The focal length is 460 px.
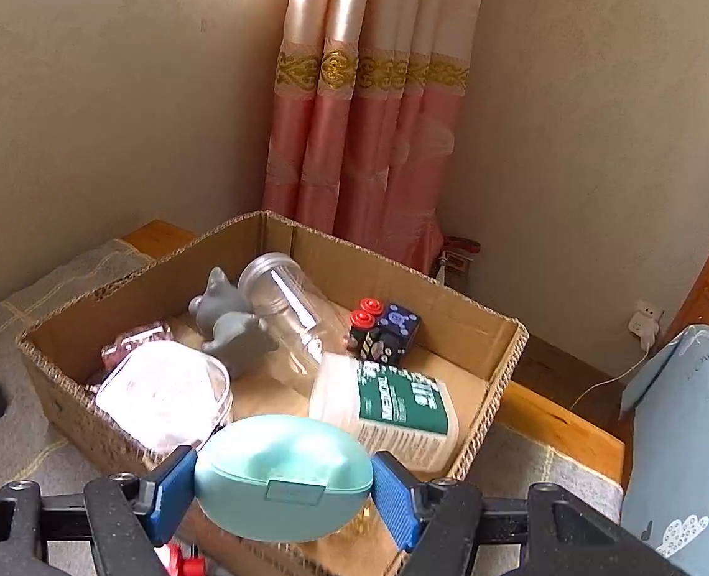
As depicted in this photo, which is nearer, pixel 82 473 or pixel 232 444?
pixel 232 444

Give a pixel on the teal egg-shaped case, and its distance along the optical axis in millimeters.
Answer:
(282, 477), 115 millimeters

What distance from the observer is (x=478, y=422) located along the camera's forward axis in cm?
25.2

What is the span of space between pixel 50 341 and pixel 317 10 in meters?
0.503

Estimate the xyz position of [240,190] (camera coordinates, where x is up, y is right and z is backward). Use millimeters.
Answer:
(156, -173, -700)

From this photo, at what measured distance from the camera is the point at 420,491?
9.6cm

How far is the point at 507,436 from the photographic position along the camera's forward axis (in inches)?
13.44

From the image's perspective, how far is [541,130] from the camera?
1.088 m

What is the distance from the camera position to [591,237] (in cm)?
114.4

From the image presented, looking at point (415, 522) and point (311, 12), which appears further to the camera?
point (311, 12)

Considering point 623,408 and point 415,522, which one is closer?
point 415,522

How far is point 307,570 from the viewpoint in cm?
15.8

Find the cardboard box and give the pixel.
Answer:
[499, 353]

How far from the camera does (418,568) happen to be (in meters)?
0.060

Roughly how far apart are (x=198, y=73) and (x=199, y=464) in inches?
20.92

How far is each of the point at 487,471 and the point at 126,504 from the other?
29.0 cm

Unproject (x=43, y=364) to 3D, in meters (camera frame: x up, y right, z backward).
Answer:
(-0.038, -0.171, -0.212)

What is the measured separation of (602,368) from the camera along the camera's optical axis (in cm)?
127.4

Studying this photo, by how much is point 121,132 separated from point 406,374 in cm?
39.4
